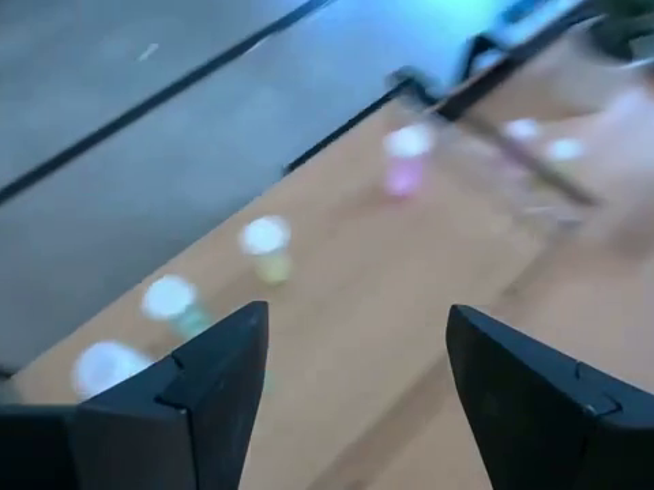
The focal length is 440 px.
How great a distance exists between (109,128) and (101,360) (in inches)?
70.79

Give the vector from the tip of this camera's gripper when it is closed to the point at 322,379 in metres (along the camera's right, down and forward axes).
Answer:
(-0.012, 0.074, 0.198)

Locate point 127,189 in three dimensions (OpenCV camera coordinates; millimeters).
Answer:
(-749, -206, 1637)

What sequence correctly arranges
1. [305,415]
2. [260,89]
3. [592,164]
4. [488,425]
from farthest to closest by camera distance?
[260,89] → [592,164] → [305,415] → [488,425]

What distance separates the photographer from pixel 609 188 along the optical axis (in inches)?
21.54

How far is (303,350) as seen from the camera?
318 millimetres

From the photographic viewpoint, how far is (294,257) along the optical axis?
0.351m

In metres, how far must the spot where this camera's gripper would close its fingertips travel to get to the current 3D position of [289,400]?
0.214

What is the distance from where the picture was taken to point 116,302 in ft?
1.111

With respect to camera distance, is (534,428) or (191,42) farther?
(191,42)

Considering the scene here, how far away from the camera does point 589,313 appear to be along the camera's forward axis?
47.4 centimetres

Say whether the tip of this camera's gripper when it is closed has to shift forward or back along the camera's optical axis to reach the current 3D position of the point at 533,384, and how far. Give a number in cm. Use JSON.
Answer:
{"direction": "back", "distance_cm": 4.3}

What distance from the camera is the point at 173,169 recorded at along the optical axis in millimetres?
1675

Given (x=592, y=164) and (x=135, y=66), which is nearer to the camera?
(x=592, y=164)

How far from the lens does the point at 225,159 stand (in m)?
1.691

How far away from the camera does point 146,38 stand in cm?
206.9

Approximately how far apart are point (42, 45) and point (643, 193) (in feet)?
8.121

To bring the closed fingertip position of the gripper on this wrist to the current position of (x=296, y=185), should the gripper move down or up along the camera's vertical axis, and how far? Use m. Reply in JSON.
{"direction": "up", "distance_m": 0.071}

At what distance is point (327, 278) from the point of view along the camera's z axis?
0.343 metres

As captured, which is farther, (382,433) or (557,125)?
(557,125)

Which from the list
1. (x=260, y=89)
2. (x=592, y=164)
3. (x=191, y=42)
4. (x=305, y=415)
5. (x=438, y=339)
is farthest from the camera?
(x=191, y=42)

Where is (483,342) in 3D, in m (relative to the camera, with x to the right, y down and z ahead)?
(0.029, 0.018, 0.083)

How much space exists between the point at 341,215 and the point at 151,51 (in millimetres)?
2048

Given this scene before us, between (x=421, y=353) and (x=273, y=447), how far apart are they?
0.120 m

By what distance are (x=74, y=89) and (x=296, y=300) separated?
81.00 inches

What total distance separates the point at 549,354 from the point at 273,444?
0.254m

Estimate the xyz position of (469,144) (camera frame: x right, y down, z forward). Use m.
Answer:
(0.187, -0.132, 0.585)
